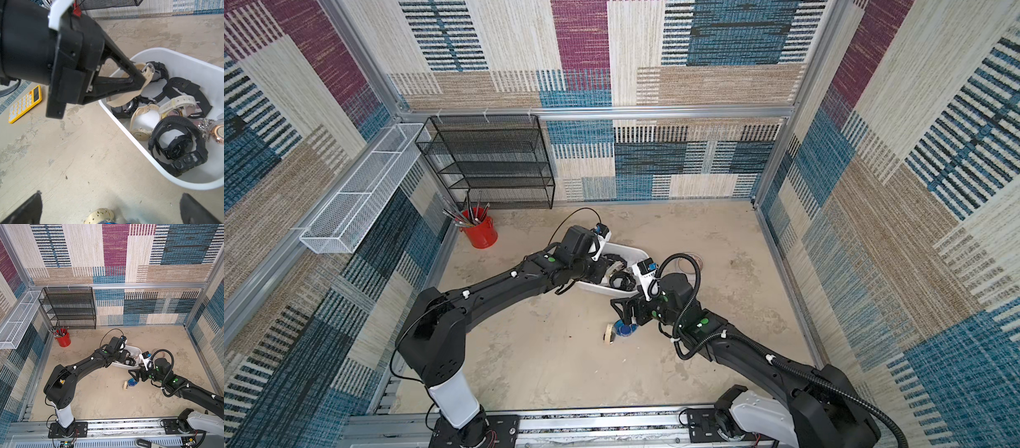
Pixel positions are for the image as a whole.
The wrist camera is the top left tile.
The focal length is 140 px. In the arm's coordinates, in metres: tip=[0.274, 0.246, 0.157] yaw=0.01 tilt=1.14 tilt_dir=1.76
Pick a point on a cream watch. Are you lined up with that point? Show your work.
Cream watch: pixel (122, 100)
Spot straight below the gripper: (148, 221)
Error right in the picture ≈ 0.003 m
Error up in the picture ≈ 0.120 m
Picture right, in the arm's axes = (cos(yaw), sin(yaw)) = (cos(0.01), sin(0.01)) = (1.000, 0.010)
Picture up, in the arm's axes = (-sin(yaw), cos(yaw)) = (-0.010, 1.000)
Move = error right × picture right + error up × picture up = 0.003 × (1.000, 0.010) + 0.120 × (-0.010, 1.000) = (0.002, 0.120) m
Goal = tip + move = (0.274, 0.246) + (0.002, 0.120) = (0.276, 0.366) m
Length of the move = √(0.002² + 0.120²) = 0.120 m
Lined up (within 0.02 m)? 0.120 ≥ 0.02, so no
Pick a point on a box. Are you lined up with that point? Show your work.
Box: pixel (216, 185)
Spot straight below the gripper: (148, 221)
Error right in the picture ≈ 0.083 m
Error up in the picture ≈ 0.022 m
Picture right, in the arm's axes = (cos(yaw), sin(yaw)) = (cos(0.01), sin(0.01)) = (1.000, 0.010)
Picture up, in the arm's axes = (-sin(yaw), cos(yaw)) = (-0.010, 1.000)
Move = error right × picture right + error up × picture up = 0.083 × (1.000, 0.010) + 0.022 × (-0.010, 1.000) = (0.083, 0.023) m
Goal = tip + move = (0.274, 0.246) + (0.083, 0.023) = (0.357, 0.269) m
Length of the move = √(0.083² + 0.023²) = 0.086 m
Lined up (within 0.02 m)? 0.086 ≥ 0.02, so no
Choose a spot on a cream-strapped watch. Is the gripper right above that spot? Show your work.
Cream-strapped watch: pixel (97, 216)
Spot straight below the gripper: (148, 221)
Error right in the picture ≈ -0.058 m
Error up in the picture ≈ 0.002 m
Picture right, in the arm's axes = (cos(yaw), sin(yaw)) = (cos(0.01), sin(0.01)) = (1.000, 0.010)
Picture up, in the arm's axes = (-sin(yaw), cos(yaw)) = (-0.010, 1.000)
Move = error right × picture right + error up × picture up = -0.058 × (1.000, 0.010) + 0.002 × (-0.010, 1.000) = (-0.058, 0.001) m
Goal = tip + move = (0.274, 0.246) + (-0.058, 0.001) = (0.216, 0.247) m
Length of the move = √((-0.058)² + 0.001²) = 0.058 m
Lined up (within 0.02 m)? 0.058 ≥ 0.02, so no
